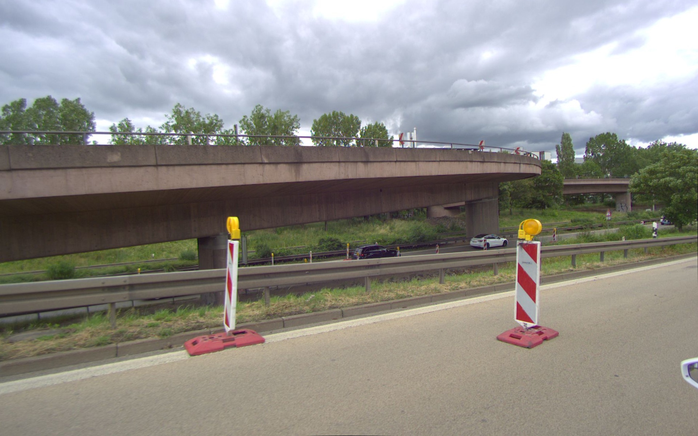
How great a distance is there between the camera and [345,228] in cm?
5659

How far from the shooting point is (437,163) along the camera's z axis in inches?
674

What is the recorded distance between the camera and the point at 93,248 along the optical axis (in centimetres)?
1249

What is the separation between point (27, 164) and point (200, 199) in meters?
6.14

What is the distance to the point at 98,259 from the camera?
39.2m

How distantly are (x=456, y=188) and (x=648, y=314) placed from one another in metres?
21.2

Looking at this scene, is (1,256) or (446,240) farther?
(446,240)

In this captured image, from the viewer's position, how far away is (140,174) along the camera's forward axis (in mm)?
9710

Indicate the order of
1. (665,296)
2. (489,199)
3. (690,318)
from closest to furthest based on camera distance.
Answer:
(690,318) → (665,296) → (489,199)

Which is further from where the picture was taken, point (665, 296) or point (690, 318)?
point (665, 296)

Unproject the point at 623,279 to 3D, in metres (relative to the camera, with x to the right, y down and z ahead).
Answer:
(7.07, 1.46, 9.32)

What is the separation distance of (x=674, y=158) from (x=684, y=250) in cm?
2214

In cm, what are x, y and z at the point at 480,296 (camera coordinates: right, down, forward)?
(260, 146, 720)

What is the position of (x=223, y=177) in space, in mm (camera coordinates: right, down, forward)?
(-3910, -1262, 10930)

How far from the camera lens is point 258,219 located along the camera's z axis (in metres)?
15.7

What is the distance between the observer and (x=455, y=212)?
254 feet

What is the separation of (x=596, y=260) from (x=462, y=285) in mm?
7157

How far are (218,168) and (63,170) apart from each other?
3684mm

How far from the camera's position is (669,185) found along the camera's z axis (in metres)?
35.0

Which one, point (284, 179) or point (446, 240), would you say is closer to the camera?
point (284, 179)

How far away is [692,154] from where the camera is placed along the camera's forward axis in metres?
30.8

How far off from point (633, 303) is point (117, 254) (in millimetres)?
46865

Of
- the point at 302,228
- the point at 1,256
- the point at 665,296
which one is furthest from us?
the point at 302,228
